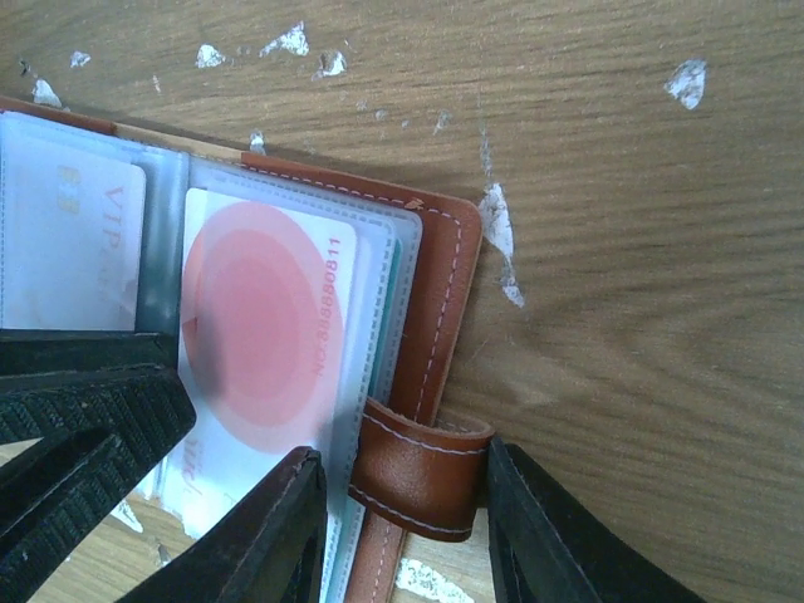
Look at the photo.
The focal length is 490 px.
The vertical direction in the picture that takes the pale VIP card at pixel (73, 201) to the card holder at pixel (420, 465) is down.
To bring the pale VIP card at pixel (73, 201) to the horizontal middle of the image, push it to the right.
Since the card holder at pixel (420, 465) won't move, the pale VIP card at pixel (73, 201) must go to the right in the image to meet it.
